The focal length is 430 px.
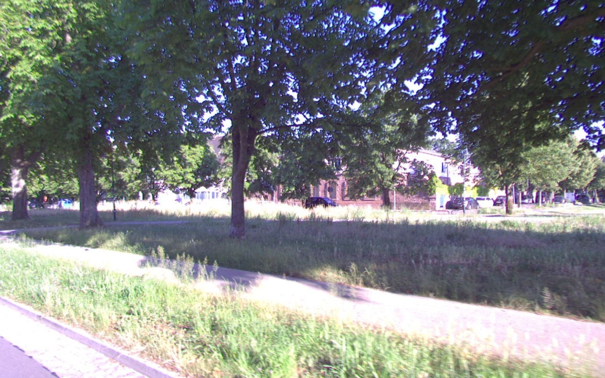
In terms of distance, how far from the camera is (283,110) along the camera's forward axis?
9.11m

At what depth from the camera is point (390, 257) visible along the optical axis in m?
8.44

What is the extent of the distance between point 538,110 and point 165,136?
13.2m

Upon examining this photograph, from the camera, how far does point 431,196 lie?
48.5 meters

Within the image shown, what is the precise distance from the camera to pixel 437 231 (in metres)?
13.8

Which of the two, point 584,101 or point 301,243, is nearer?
point 584,101

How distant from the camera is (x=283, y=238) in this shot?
12.5 meters

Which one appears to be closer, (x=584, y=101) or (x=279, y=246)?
(x=584, y=101)

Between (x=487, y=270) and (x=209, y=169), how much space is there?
5144 centimetres

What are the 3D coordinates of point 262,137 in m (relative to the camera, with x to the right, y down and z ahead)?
(-1.30, -1.64, 14.21)

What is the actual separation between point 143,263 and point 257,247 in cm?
260

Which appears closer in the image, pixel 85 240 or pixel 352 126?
pixel 352 126

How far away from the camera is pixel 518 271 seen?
6.58 metres

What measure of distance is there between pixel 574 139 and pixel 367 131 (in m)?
5.21

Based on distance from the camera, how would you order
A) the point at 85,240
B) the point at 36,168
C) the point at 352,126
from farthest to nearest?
the point at 36,168
the point at 85,240
the point at 352,126

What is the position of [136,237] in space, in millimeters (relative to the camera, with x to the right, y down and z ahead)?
(-5529, 1564, 14371)

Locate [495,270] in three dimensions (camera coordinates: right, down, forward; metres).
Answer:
(3.04, 1.25, 6.74)

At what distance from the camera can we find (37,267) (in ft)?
27.9

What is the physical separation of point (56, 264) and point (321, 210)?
19.6 metres

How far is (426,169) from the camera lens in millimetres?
35204

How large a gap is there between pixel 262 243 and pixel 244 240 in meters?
0.67

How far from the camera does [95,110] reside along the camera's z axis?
55.7 ft

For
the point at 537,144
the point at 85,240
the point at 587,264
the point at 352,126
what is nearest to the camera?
the point at 587,264
